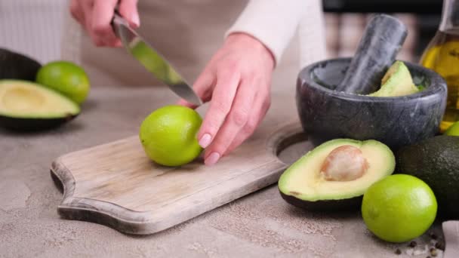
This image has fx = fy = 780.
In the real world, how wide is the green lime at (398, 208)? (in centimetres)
I'd put it at 5.7 cm.
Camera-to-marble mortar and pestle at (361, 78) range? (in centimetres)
Maybe 72.4 cm.
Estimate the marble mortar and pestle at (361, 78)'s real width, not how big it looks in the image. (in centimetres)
The marble mortar and pestle at (361, 78): about 13.2 cm.
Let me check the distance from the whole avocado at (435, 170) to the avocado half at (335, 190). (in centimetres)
It's about 8.0 cm.
